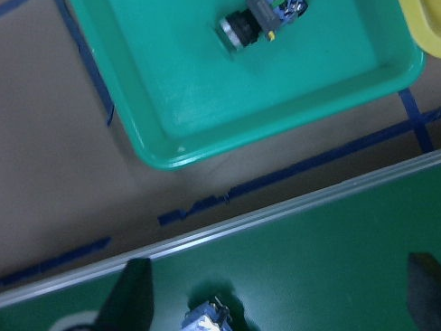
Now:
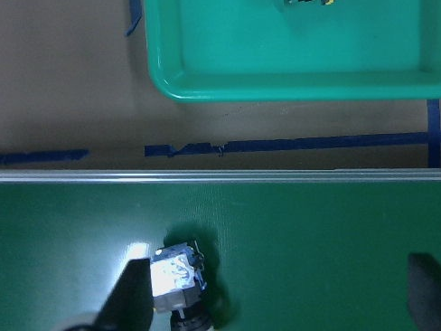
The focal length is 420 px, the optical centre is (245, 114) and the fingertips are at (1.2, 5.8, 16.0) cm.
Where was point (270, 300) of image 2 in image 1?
[302, 328]
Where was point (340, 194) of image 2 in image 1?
[337, 211]
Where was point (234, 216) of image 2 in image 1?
[243, 263]
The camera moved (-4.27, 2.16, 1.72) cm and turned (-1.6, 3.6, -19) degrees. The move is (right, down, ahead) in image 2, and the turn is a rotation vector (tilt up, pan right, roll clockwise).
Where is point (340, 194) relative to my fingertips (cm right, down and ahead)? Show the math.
Match in image 1: (337, 211)
Lens distortion: small
With the camera's turn undone = (337, 211) rotated by (1.6, -3.6, 19) degrees = (276, 218)
Parallax in x = 276 - 340 = -64 px
Pixels from centre = 276 - 245 = 31 px
Depth = (focal length * move right - pixels from centre * move ahead) / parallax = (420 * (-4.27) - 31 * 1.72) / (-64) = (-1793.4 - 53.32) / (-64) = -1846.72 / (-64) = 28.9 cm
Right of the camera = (x - centre x) * depth / focal length = (340 - 245) * 28.9 / 420 = 6.5 cm
Down from the camera = (y - centre y) * depth / focal length = (194 - 114) * 28.9 / 420 = 5.5 cm
Offset = (right, down, depth) - fingertips = (6.5, 5.5, 28.9) - (1.2, 5.8, 16.0) = (5.3, -0.3, 12.9) cm
Would closing now pinch that exact spot? no
